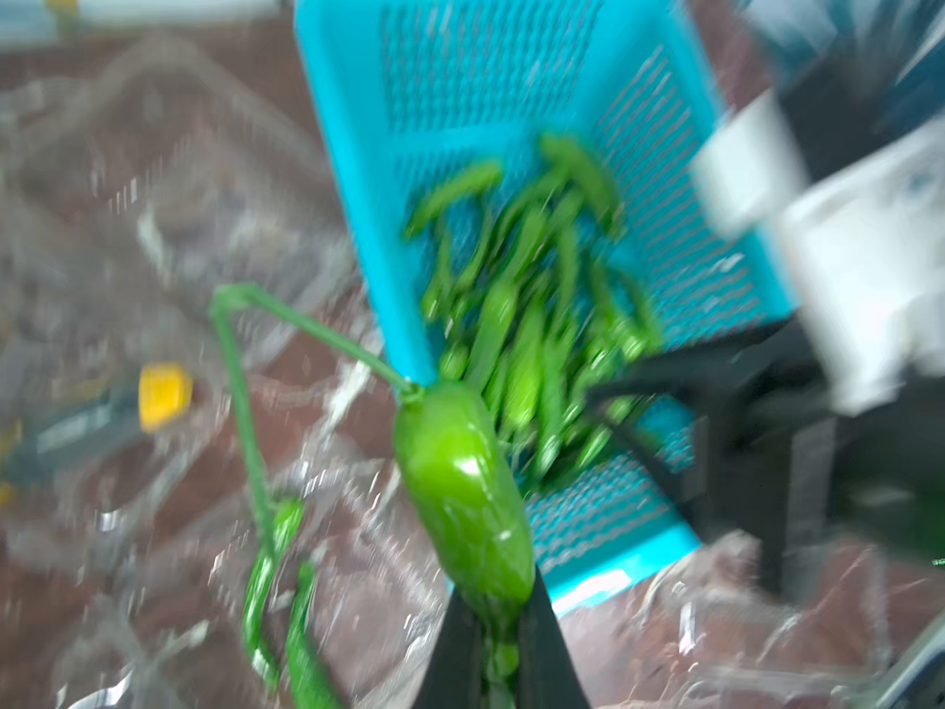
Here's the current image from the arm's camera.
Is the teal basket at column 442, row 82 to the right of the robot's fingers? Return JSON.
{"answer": false}

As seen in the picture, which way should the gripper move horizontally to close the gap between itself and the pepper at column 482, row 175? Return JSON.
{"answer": "left"}

